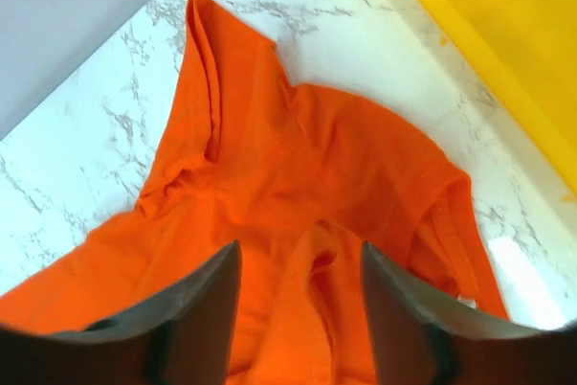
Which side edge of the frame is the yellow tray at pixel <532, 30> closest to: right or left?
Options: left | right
right
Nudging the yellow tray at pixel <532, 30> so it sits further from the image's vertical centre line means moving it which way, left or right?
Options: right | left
right
